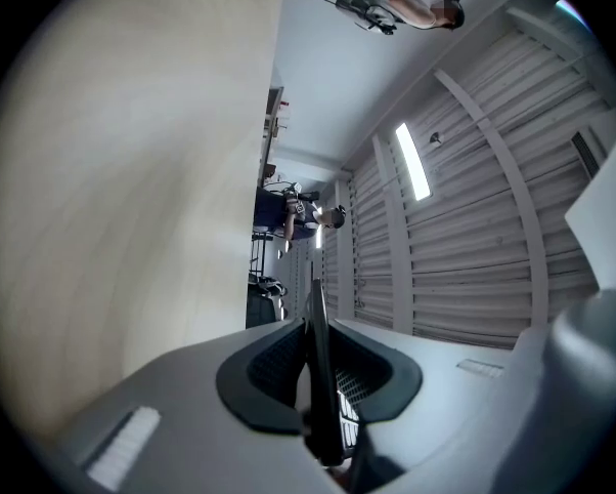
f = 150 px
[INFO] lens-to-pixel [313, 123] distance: 258 centimetres
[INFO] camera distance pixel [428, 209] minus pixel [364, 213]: -150 centimetres
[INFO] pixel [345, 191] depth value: 402 centimetres
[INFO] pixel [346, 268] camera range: 355 centimetres
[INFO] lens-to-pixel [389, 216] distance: 238 centimetres
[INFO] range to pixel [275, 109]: 168 centimetres
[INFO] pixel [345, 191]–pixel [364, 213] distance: 103 centimetres
